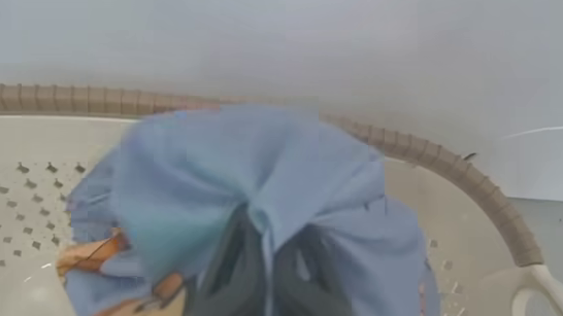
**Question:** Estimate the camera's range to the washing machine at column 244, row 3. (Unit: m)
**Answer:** ~0.200 meters.

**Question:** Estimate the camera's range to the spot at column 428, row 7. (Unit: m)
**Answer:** ~0.206 meters.

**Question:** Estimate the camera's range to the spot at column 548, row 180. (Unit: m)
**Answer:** ~0.397 meters.

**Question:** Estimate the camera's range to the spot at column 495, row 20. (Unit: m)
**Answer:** ~0.215 meters.

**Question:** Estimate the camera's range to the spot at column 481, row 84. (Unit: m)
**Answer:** ~0.263 meters.

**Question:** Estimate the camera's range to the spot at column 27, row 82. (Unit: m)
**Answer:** ~0.238 meters.

